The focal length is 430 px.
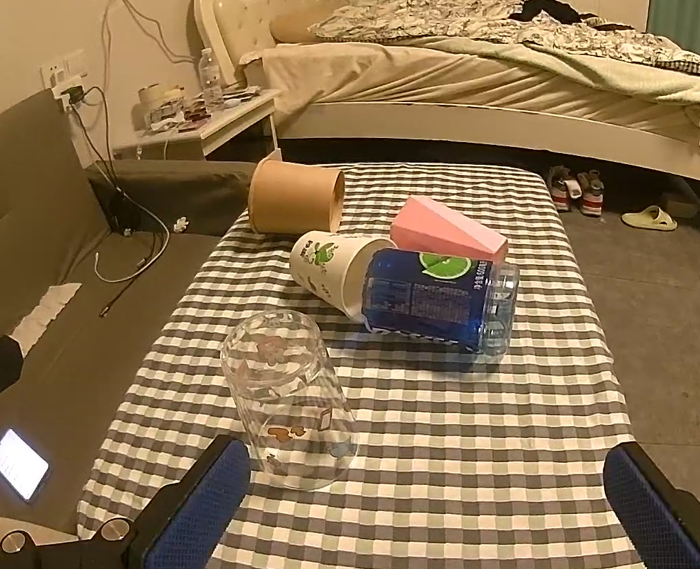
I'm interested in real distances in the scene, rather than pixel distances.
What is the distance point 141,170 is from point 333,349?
88.4 centimetres

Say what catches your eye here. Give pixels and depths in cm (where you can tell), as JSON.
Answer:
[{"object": "checkered tablecloth", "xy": [443, 476], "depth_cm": 23.7}, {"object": "clear glass cup", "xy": [292, 401]}, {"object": "white printed paper cup", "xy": [333, 270], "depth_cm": 32.7}, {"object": "blue bottle", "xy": [436, 304], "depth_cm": 28.6}, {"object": "brown paper tub", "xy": [295, 197], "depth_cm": 42.7}, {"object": "pink box", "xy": [450, 232], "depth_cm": 35.6}]

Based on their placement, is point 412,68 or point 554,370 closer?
point 554,370

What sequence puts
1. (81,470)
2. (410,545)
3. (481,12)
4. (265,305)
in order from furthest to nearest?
(481,12), (81,470), (265,305), (410,545)

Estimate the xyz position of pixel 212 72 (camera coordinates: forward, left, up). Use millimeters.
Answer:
(1156, 448, 650)

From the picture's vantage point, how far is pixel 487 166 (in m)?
0.584

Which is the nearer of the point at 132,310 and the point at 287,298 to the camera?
the point at 287,298

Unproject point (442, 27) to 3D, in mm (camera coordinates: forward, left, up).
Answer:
(1318, -289, 943)

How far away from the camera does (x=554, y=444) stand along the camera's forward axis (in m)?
0.240

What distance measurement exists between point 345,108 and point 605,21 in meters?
1.424

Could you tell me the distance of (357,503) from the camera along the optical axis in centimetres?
23.2

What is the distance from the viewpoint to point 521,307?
34.6 cm

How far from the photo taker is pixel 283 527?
0.224 meters

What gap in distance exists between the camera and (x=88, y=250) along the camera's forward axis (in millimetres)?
963

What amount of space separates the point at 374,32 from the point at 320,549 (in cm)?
159.8

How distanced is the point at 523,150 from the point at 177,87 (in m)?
1.351

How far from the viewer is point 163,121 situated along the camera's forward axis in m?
1.159

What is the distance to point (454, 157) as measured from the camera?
167.4 centimetres
